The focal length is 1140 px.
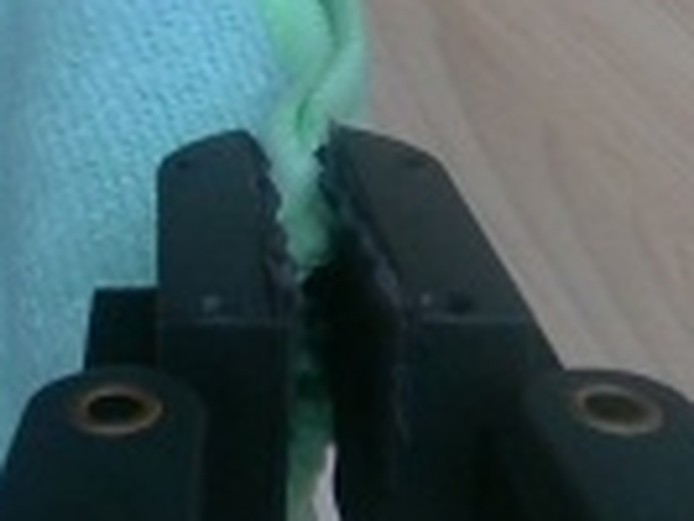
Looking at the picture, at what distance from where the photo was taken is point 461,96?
0.718ft

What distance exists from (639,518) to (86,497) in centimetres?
2.9

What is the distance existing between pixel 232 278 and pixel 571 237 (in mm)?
135

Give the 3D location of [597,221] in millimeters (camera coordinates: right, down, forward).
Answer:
(44, -7, 210)

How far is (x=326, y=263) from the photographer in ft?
0.313

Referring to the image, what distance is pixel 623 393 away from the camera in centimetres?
7.5

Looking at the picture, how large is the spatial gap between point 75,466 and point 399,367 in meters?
0.023

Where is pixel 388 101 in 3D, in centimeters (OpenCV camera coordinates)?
(0.7, -3.0, 21.7)

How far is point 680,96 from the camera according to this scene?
222mm

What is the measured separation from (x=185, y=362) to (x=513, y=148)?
0.481 ft

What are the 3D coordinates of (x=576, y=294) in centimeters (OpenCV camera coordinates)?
(3.9, 0.5, 20.4)

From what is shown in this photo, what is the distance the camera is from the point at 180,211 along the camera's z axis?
0.297 feet

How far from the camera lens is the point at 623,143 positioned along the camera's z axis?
217mm

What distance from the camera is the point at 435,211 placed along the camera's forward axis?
0.298ft

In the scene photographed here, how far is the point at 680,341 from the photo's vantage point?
0.202 metres

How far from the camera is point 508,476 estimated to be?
0.074 meters
